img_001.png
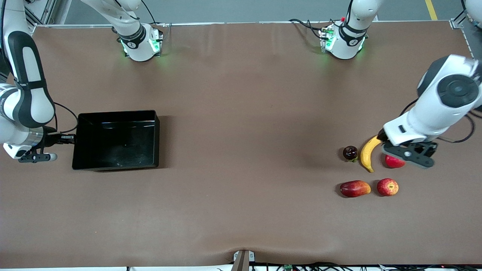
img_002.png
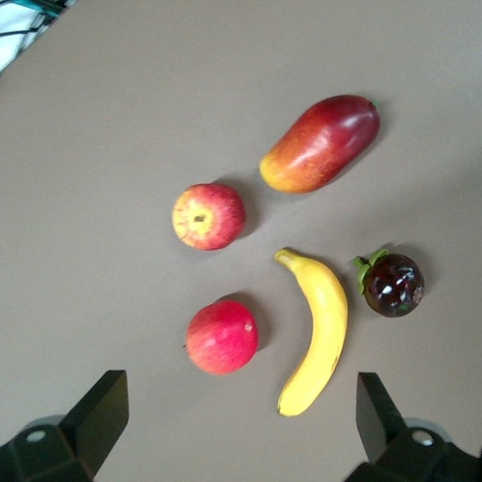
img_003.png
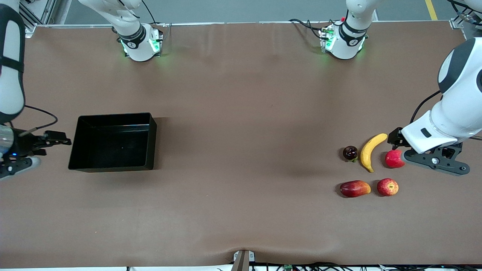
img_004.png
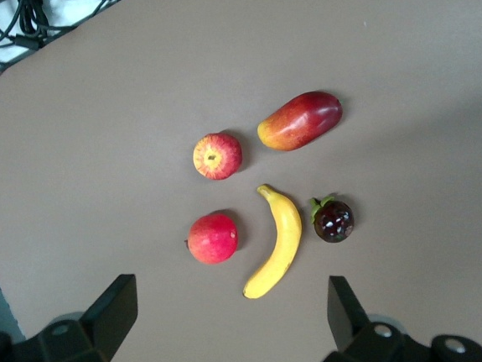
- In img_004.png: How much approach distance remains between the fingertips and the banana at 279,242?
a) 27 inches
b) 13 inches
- b
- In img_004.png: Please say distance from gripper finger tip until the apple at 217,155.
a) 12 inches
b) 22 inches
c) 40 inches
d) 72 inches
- a
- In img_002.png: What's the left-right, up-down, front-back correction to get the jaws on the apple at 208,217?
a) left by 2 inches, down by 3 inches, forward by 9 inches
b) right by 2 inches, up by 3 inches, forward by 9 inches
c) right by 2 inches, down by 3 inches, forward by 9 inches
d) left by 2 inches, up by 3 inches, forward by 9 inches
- d
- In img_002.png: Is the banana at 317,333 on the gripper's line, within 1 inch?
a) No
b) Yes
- a
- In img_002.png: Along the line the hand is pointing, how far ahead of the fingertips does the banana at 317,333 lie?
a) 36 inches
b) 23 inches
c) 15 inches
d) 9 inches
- d
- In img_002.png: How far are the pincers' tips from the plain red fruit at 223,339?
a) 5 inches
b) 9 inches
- b
